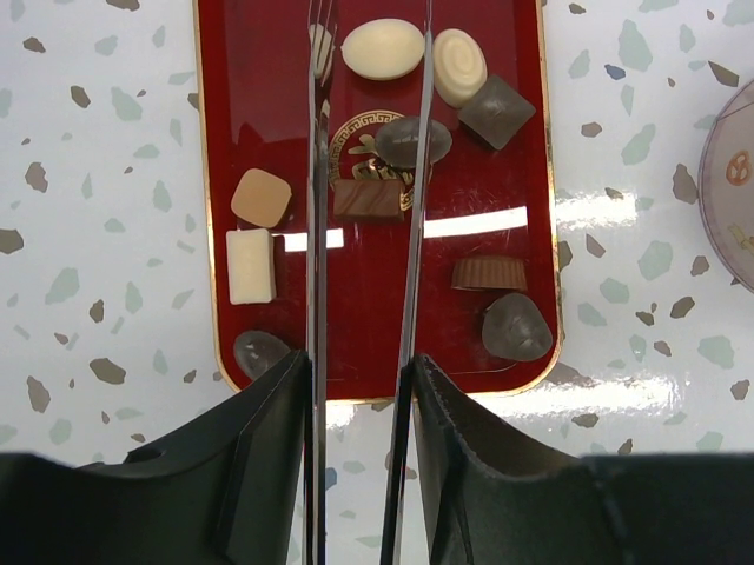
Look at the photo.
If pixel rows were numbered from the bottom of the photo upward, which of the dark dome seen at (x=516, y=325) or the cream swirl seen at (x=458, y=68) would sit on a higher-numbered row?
The cream swirl.
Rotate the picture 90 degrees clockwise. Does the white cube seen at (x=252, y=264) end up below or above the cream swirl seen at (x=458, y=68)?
Above.
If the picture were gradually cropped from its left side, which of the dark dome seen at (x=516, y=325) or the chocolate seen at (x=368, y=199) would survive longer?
The dark dome.
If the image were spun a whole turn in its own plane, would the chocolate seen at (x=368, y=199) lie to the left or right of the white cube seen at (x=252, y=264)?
Right.
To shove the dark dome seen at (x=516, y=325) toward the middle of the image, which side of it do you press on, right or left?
Right.
